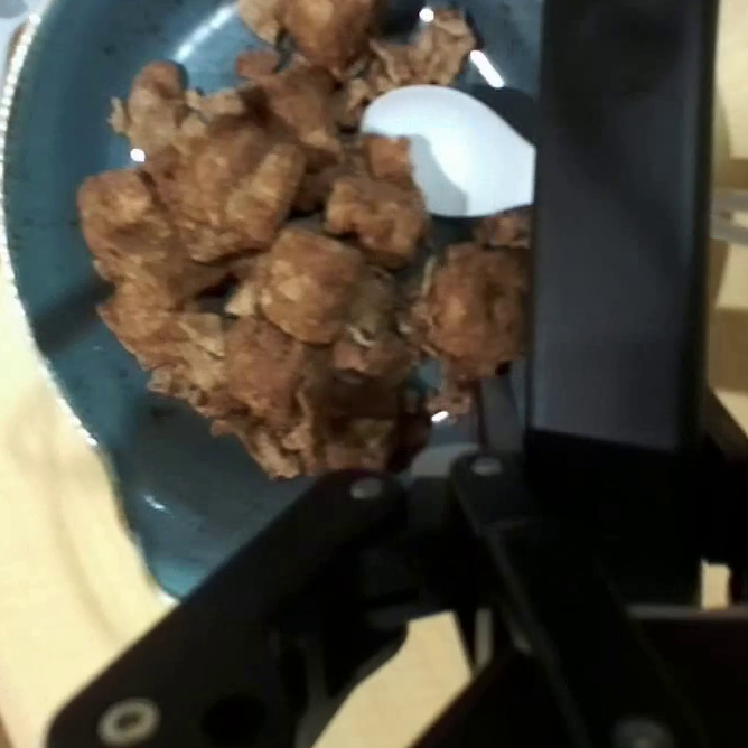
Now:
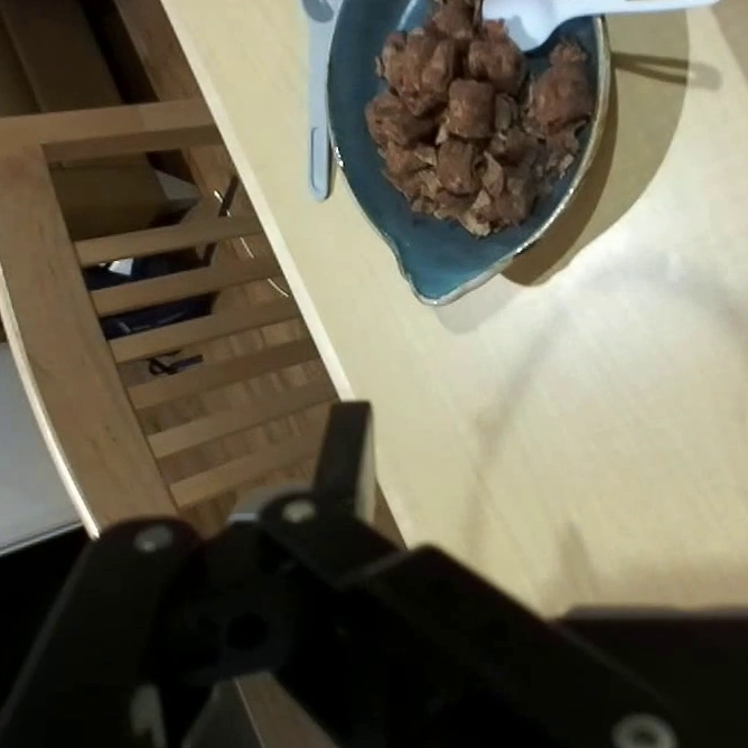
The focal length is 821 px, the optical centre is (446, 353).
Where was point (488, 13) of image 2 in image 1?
[378, 121]
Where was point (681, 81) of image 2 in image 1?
hidden
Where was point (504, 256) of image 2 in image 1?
hidden
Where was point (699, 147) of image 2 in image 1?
hidden
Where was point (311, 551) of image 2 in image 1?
on the gripper
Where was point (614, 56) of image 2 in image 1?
hidden
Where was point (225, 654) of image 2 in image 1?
on the gripper
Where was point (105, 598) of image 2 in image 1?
on the gripper
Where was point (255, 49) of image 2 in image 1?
out of view
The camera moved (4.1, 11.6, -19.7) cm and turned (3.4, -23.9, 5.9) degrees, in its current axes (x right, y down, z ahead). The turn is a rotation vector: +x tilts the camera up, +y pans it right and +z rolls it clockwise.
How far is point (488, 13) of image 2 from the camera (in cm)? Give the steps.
Match in image 1: (378, 121)
Lens distortion: small
Corrected for the turn = (378, 121) rotated by (-3.4, 23.9, -5.9) degrees = (706, 154)
Shift in x = 706 − 488 = 218 px
Pixels from centre = 706 − 446 = 260 px
Depth = (focal length × move right − pixels from centre × move ahead) / shift = (821 × 4.1 − 260 × (-19.7)) / 218 = (3366.1 − (-5122)) / 218 = 8488.1 / 218 = 38.9 cm
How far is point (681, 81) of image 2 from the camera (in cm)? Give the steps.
Match in image 1: hidden, so can't triangulate
Depth by eye ≈ 37.1 cm
